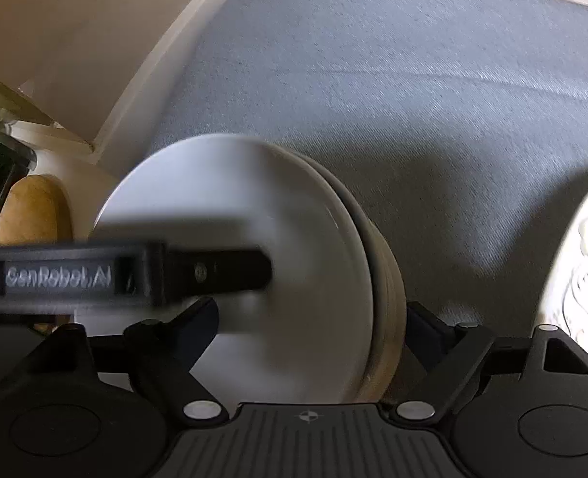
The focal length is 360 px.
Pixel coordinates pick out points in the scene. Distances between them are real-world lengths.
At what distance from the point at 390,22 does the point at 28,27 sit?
266 millimetres

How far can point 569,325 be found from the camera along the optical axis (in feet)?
0.373

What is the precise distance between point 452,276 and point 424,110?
0.106 metres

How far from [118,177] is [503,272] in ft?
0.913

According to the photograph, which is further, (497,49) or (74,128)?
(74,128)

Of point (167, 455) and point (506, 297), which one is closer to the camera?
point (167, 455)

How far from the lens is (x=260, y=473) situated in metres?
0.045

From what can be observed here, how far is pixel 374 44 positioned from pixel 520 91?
11.2cm

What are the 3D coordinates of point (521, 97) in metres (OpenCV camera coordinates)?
(0.142, -0.087, 0.182)

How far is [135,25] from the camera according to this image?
24.1 cm

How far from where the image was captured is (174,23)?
0.887 ft

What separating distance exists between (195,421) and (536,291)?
0.561ft

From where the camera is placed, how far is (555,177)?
0.164 meters

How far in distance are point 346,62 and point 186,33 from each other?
148 mm

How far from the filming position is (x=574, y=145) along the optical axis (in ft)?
0.530

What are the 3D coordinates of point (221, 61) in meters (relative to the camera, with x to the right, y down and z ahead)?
(-0.062, -0.149, 0.278)

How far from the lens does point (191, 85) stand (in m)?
0.280

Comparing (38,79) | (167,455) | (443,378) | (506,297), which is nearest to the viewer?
(167,455)

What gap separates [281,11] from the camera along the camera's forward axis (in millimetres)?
274

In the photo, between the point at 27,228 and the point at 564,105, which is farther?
the point at 27,228

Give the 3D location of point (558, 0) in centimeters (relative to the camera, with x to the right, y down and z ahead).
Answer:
(20.6, -18.5, 18.1)

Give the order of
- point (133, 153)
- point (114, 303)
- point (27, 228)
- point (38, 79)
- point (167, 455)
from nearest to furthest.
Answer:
point (167, 455), point (114, 303), point (38, 79), point (133, 153), point (27, 228)

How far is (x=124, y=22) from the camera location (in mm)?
230
